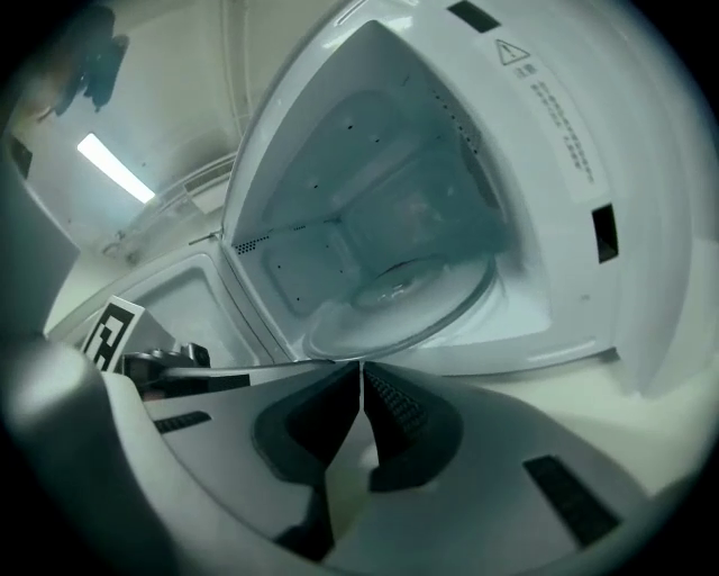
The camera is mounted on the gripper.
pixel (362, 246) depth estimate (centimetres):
40
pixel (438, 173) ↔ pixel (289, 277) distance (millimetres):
311
